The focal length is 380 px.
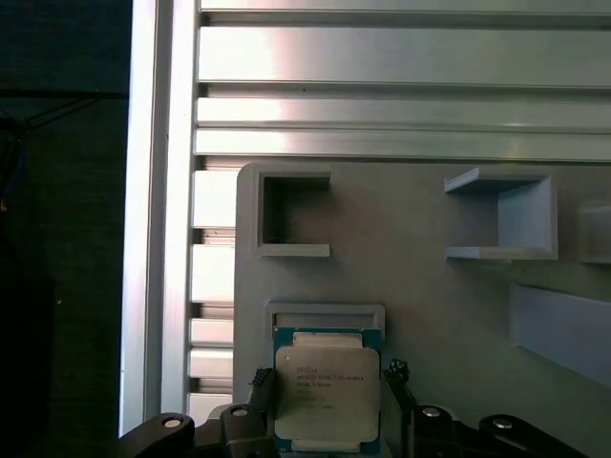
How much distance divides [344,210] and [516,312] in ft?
0.331

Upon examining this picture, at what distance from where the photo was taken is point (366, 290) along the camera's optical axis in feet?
0.637

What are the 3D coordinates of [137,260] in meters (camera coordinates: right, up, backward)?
(-0.090, -0.014, -0.204)

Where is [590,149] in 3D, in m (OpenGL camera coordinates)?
(0.152, 0.045, -0.199)

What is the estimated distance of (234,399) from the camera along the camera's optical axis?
19.4cm

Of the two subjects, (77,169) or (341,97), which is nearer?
(341,97)

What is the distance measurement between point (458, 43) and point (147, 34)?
17.0 cm

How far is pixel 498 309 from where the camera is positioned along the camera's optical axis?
7.55 inches

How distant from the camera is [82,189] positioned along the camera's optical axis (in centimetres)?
106.2

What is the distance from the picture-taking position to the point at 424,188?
0.195 m

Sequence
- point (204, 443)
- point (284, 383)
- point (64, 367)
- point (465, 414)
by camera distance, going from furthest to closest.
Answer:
1. point (64, 367)
2. point (465, 414)
3. point (284, 383)
4. point (204, 443)

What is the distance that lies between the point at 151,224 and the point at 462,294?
16.8 centimetres

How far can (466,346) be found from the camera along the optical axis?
7.56 inches

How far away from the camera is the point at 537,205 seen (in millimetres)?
160

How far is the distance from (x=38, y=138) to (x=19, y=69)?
214 mm

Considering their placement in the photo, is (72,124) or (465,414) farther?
(72,124)

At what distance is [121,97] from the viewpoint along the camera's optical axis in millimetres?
1030
